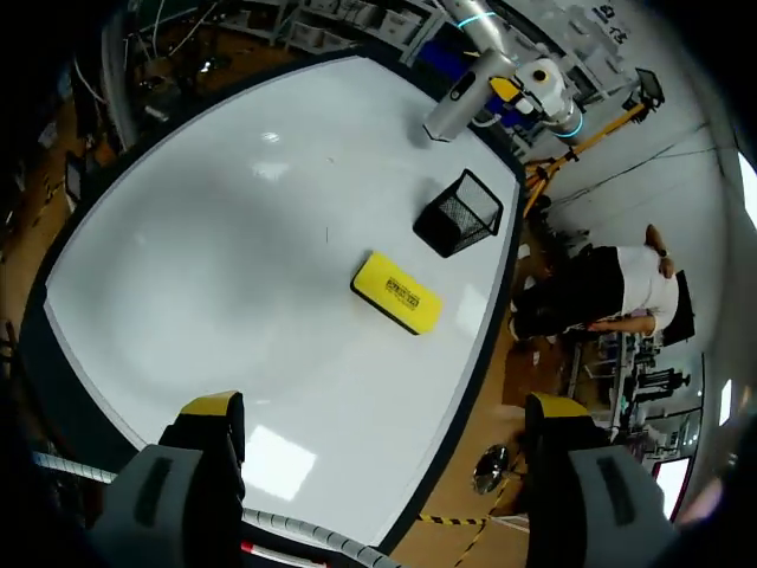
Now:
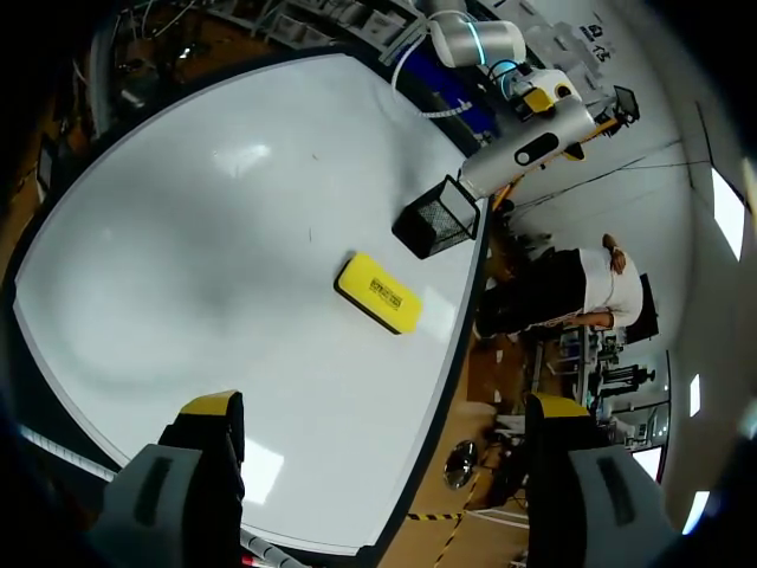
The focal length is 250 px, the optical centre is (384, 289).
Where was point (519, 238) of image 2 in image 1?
[558, 235]
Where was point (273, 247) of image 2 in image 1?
[293, 249]
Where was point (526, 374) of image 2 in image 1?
[563, 377]
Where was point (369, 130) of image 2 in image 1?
[390, 130]
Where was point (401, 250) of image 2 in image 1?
[423, 249]
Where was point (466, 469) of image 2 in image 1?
[495, 474]
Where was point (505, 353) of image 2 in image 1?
[542, 355]
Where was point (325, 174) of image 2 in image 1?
[345, 176]
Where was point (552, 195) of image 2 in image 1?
[588, 189]
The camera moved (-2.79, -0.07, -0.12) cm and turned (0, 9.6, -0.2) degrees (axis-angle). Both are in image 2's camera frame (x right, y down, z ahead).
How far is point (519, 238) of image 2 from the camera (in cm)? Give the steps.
In image 1: (558, 235)
Lens distortion: too large to triangulate
Depth ≈ 262.1 cm
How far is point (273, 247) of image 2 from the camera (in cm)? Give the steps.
In image 1: (293, 249)
Lens distortion: too large to triangulate
Depth ≈ 25.1 cm
